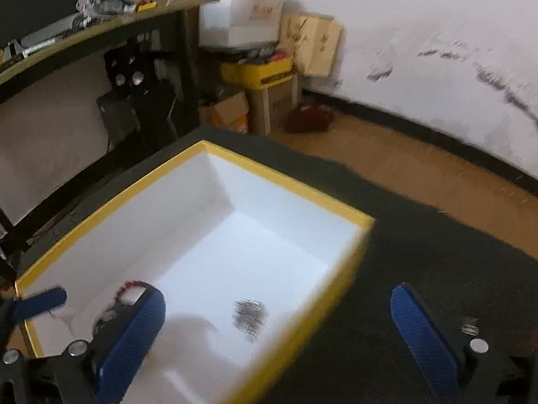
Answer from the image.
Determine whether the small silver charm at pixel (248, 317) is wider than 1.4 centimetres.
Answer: yes
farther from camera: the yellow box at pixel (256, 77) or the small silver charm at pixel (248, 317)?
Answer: the yellow box
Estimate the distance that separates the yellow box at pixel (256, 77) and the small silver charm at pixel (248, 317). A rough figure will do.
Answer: 113 centimetres
